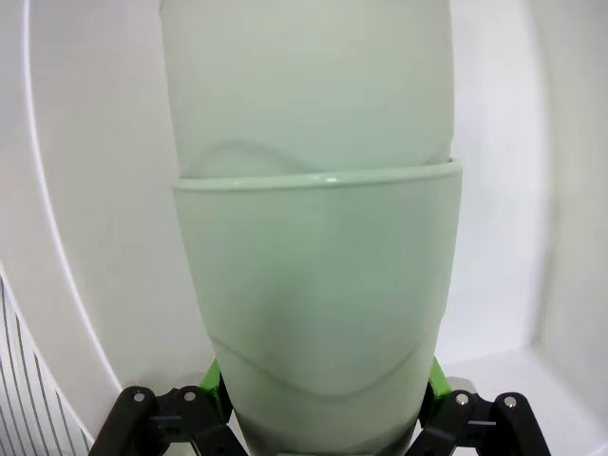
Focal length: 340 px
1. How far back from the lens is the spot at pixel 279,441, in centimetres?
8.6 centimetres
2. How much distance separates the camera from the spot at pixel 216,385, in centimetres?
9.9 centimetres
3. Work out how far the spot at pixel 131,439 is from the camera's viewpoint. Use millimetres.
72 millimetres
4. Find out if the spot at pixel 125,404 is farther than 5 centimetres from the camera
Yes
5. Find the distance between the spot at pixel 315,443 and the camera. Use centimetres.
8.2 centimetres
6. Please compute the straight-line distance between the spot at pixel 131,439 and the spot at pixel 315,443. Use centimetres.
5.0 centimetres
